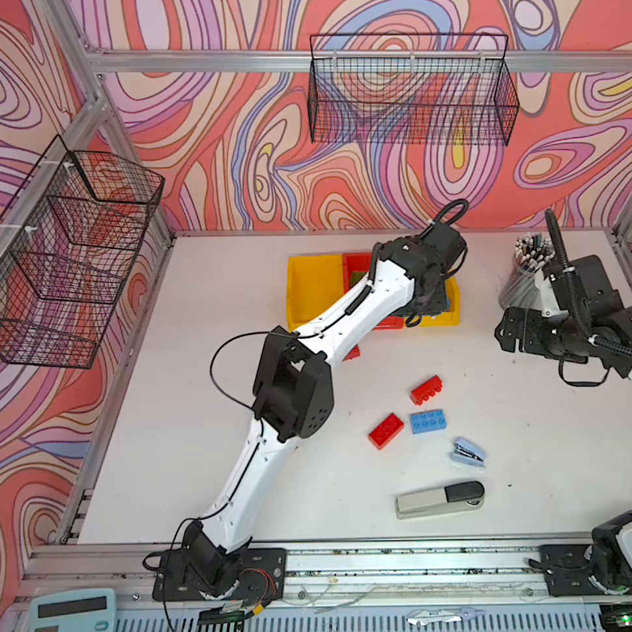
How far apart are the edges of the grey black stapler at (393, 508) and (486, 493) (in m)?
0.157
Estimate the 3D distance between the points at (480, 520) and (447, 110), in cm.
81.6
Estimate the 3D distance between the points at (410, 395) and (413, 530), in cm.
23.9
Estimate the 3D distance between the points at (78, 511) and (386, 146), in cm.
94.0
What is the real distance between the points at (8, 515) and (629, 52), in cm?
135.0
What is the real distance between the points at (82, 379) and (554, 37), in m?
1.127
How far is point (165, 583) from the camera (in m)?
0.734
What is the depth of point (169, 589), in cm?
72.8
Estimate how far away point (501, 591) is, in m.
0.737
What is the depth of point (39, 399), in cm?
81.0
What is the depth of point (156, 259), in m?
1.244
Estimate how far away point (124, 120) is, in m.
1.030
